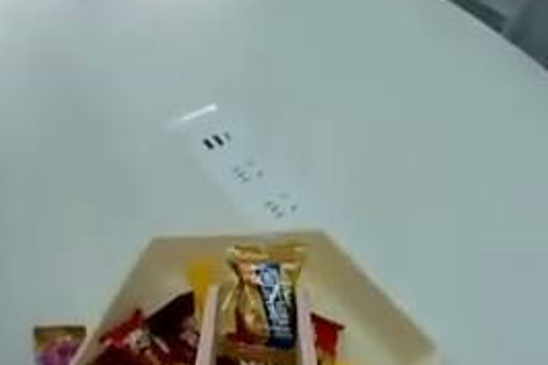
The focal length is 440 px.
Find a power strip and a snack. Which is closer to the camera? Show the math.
Power strip: at (262, 188), depth ~ 35.0 cm
Snack: at (266, 271), depth ~ 14.3 cm
Compare the depths: 14.3 < 35.0
Answer: snack
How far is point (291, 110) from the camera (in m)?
0.422
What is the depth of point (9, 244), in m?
0.276
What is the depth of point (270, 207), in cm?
33.9
